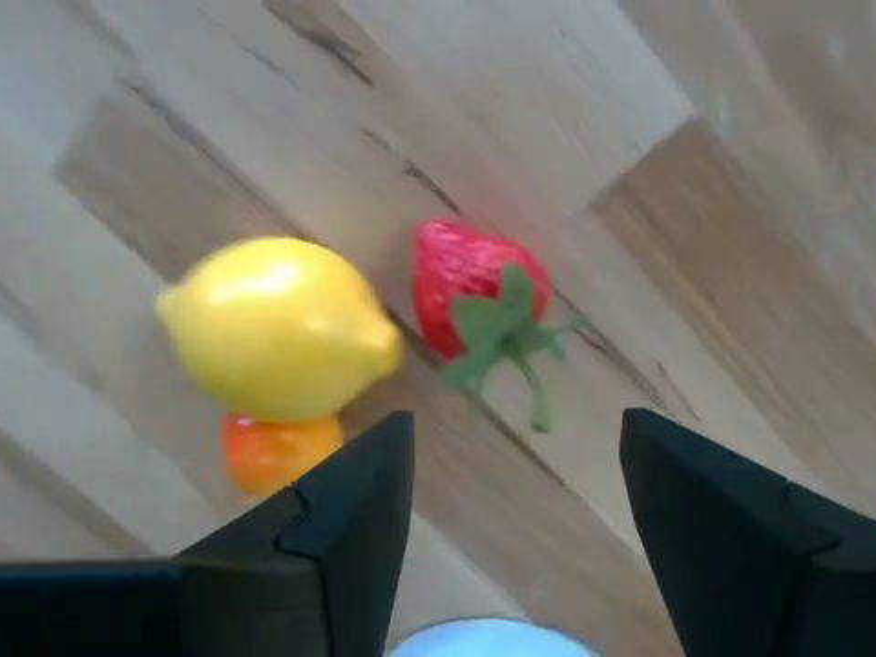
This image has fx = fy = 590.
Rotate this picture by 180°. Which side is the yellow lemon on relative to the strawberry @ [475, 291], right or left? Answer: right
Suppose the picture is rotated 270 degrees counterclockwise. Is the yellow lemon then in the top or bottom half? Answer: top
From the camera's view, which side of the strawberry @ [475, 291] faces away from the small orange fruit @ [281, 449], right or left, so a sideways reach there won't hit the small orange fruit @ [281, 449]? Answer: right
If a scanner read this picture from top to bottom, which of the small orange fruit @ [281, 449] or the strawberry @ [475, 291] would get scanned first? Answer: the strawberry
